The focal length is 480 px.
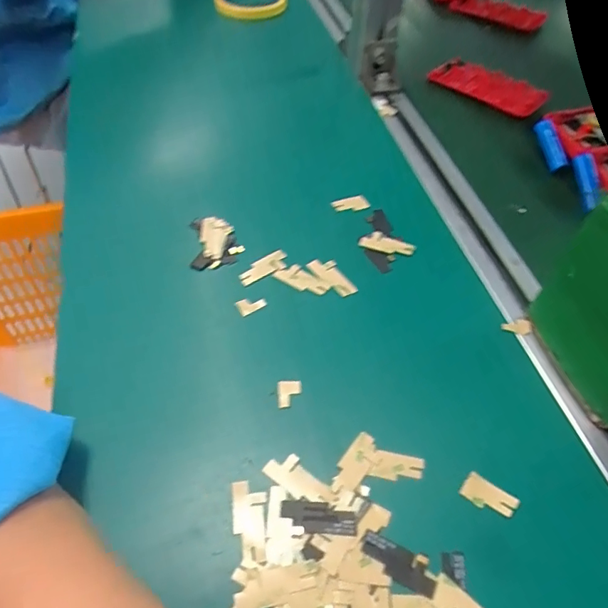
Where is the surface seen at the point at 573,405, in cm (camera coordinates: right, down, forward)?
(16.8, 6.3, 29.9)

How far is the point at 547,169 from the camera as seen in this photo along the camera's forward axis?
0.45 metres

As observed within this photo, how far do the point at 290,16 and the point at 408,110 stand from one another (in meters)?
0.22

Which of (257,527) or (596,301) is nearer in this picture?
(257,527)

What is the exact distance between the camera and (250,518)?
25.4 cm

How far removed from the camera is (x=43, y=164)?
953 mm

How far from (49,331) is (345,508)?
1.01 meters

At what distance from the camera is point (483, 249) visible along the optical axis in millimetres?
379

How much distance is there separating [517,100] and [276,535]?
1.607 feet

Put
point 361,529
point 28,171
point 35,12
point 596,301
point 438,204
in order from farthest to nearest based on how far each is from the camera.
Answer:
point 28,171 > point 35,12 > point 438,204 > point 596,301 > point 361,529

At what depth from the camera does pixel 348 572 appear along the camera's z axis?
238 mm

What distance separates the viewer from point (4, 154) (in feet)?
3.17

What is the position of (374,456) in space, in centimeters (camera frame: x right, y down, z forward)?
(4.0, 8.7, 27.5)

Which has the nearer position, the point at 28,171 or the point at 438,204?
the point at 438,204

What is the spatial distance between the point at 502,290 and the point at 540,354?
55 mm

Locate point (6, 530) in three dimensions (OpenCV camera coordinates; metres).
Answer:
(-0.121, 0.092, 0.195)

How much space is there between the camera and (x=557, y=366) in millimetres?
311

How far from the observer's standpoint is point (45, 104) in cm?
85.2

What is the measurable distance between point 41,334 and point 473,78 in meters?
1.00

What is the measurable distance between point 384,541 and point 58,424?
0.18 m

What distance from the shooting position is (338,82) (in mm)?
577

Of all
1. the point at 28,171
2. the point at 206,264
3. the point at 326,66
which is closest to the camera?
the point at 206,264

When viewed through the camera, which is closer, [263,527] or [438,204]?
[263,527]
